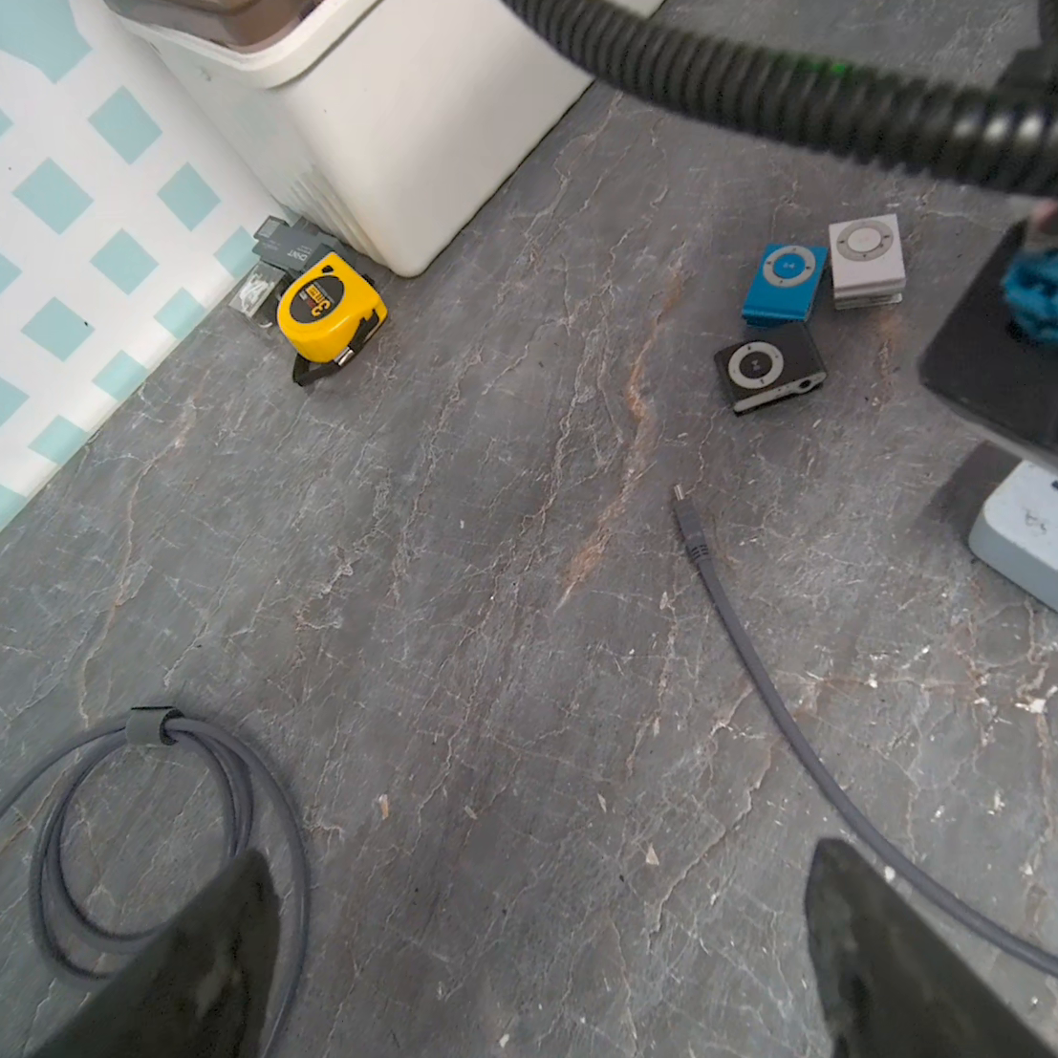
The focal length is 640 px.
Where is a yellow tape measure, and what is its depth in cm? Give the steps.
Position in the image: (329, 313)
Opposite edges: (293, 345), (367, 281)
Apparent span = √((367 − 293)² + (345 − 281)²) = 98 px
Real span ≈ 5.5 cm
Depth = focal length × real span / apparent span = 640 × 5.5 / 98 = 35.9 cm
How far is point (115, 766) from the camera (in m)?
0.320
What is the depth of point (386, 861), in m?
0.259
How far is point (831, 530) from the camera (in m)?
0.255
